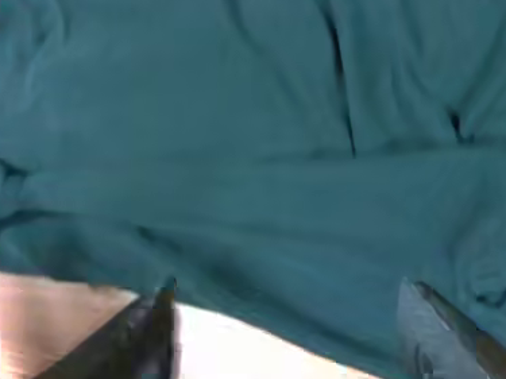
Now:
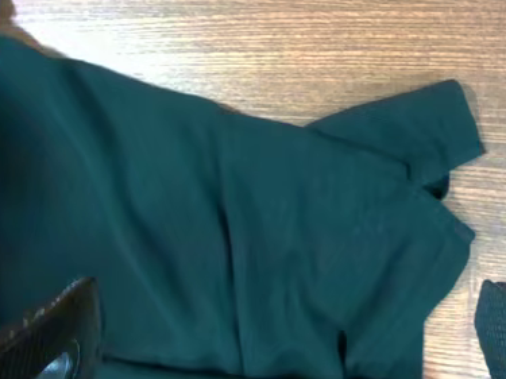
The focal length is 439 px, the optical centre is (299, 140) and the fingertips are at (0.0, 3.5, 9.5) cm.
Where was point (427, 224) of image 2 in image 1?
out of view
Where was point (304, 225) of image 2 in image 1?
[408, 14]
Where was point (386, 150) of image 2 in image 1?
out of view
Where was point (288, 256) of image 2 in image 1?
[394, 45]
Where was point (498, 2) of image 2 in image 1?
out of view
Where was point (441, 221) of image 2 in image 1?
out of view
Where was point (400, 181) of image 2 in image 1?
out of view
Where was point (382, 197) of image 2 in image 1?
out of view
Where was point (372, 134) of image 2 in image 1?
out of view
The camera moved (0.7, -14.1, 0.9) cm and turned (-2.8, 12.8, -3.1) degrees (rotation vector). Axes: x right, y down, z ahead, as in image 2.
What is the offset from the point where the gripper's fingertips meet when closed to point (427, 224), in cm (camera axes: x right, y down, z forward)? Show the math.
Same point in image 1: out of view, so can't triangulate
Estimated depth ~ 25.2 cm
Right of the camera = (x - centre x) * depth / focal length = (427 - 299) * 25.2 / 439 = 7.3 cm
Down from the camera = (y - centre y) * depth / focal length = (224 - 140) * 25.2 / 439 = 4.8 cm
Offset = (right, down, depth) - fingertips = (7.3, 4.8, 25.2) - (0.0, 3.5, 9.5) = (7.3, 1.3, 15.7) cm
Would the fingertips close on that exact spot? no
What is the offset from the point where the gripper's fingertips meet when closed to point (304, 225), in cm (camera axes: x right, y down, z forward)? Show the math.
Same point in image 1: (408, 14)
Lens distortion: small
Without the rotation = (408, 14) rotated by (2.8, -12.8, 3.1) degrees = (316, -2)
Parallax in y = -2 - 225 = -227 px
Pixels from centre = -2 - 140 = -142 px
Depth = (focal length * move down - pixels from centre * move ahead) / parallax = (439 * (-14.1) - (-142) * 0.9) / (-227) = (-6189.9 - (-127.8)) / (-227) = -6062.1 / (-227) = 26.7 cm
Right of the camera = (x - centre x) * depth / focal length = (304 - 299) * 26.7 / 439 = 0.3 cm
Down from the camera = (y - centre y) * depth / focal length = (225 - 140) * 26.7 / 439 = 5.2 cm
Offset = (right, down, depth) - fingertips = (0.3, 5.2, 26.7) - (0.0, 3.5, 9.5) = (0.3, 1.7, 17.2) cm
Would the fingertips close on that exact spot? no
